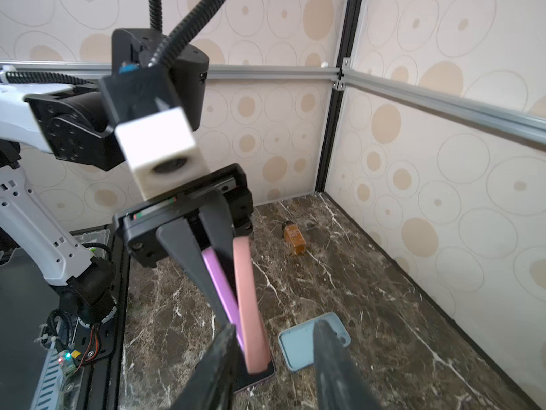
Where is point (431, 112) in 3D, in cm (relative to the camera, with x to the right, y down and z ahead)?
(38.2, -20.8, 54.6)

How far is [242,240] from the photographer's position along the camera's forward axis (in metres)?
0.153

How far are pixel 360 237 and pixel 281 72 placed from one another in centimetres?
55.1

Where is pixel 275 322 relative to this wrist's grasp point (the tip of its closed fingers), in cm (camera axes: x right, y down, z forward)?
(0.7, 20.3, 43.6)

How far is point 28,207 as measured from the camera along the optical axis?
1.165ft

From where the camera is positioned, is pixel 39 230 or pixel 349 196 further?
pixel 349 196

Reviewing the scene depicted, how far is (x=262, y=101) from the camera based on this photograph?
2.407 feet

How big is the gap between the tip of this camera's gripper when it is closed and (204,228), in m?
0.096

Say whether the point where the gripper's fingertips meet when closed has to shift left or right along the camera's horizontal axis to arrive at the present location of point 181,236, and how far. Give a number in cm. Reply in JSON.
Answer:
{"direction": "left", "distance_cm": 6.2}

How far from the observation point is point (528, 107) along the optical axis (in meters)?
0.395

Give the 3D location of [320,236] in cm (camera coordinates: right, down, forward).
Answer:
(15.7, 9.8, 75.8)

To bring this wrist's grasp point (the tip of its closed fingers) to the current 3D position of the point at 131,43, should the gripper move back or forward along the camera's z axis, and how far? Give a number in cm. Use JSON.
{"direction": "forward", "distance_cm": 7.5}

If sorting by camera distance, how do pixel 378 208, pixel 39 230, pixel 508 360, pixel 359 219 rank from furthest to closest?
pixel 359 219 > pixel 378 208 > pixel 508 360 > pixel 39 230

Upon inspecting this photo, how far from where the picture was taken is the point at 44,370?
0.435 m

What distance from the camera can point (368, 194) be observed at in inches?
30.87

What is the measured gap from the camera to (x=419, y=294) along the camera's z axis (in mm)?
608

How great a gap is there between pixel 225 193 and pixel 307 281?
489 millimetres

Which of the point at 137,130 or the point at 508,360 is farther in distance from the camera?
the point at 508,360

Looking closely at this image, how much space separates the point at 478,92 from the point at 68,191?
1.028 m

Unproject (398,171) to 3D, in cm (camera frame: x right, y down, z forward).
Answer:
(36.4, -9.0, 66.3)

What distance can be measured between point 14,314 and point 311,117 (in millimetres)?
942

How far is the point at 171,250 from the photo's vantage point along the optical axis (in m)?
0.153

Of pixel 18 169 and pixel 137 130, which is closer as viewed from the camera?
pixel 137 130

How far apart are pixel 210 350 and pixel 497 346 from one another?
72.0 cm

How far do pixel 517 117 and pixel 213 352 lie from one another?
22.53 inches

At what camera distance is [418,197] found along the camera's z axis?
24.38 inches

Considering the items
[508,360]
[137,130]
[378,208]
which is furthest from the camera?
[378,208]
